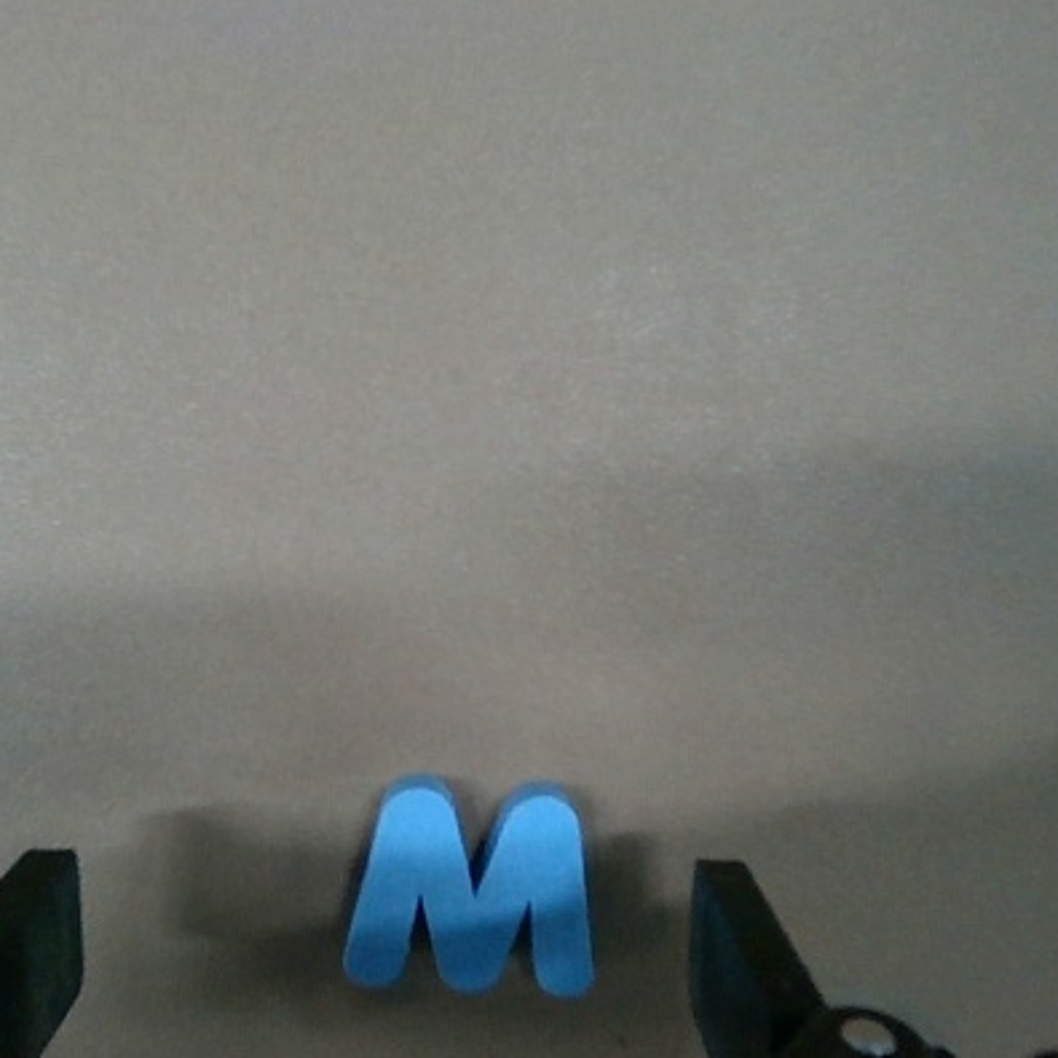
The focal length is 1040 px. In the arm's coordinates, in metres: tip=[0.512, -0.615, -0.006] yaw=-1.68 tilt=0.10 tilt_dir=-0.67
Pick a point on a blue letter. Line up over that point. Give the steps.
Blue letter: pixel (531, 879)
Spot straight below the gripper: (388, 910)
Error right in the picture ~ 0.023 m
Error up in the picture ~ 0.005 m
Picture right, in the arm's axes = (cos(yaw), sin(yaw)) = (cos(-1.68), sin(-1.68)) = (-0.109, -0.994)
Picture up, in the arm's axes = (-sin(yaw), cos(yaw)) = (0.994, -0.109)
Move = error right * picture right + error up * picture up = 0.023 * (-0.109, -0.994) + 0.005 * (0.994, -0.109) = (0.002, -0.023) m
Goal = tip + move = (0.512, -0.615) + (0.002, -0.023) = (0.514, -0.638) m
Distance to move = sqrt(0.002**2 + (-0.023)**2) = 0.023 m
Lined up to begin with (within 0.02 m)? 0.023 >= 0.02, so no
